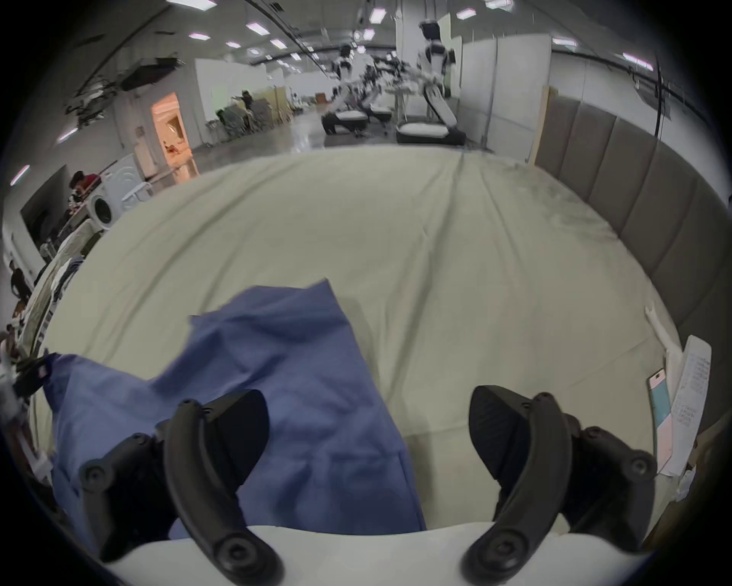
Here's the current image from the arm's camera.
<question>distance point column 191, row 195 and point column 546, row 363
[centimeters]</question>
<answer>80.9 cm.</answer>
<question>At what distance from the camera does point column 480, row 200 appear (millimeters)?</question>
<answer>337 mm.</answer>
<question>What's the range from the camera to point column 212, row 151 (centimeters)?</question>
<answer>397.2 cm.</answer>
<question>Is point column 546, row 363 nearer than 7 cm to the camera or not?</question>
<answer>Nope.</answer>
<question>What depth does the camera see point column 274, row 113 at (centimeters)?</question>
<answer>458.8 cm.</answer>
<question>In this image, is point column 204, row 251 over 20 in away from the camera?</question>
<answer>Nope.</answer>
